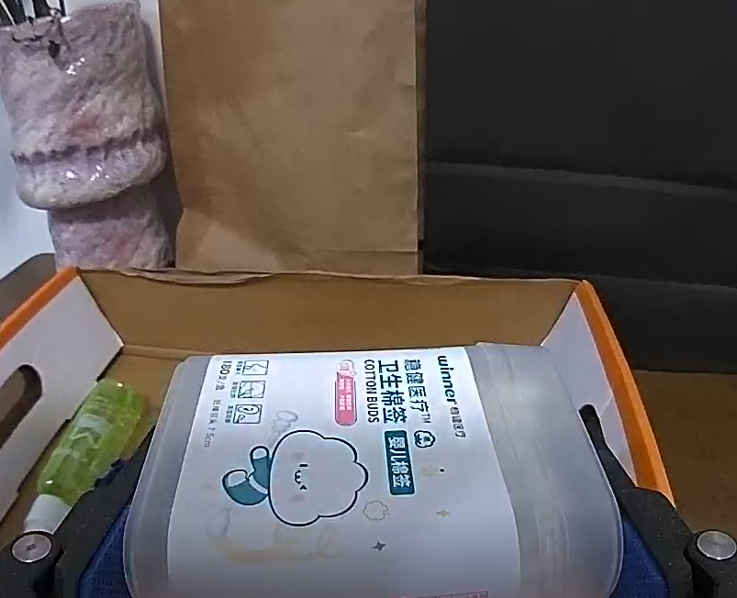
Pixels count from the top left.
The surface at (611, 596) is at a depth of 81 millimetres.
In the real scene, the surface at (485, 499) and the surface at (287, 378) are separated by 44 millimetres, point to point.
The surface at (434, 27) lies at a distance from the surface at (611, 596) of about 280 millimetres.
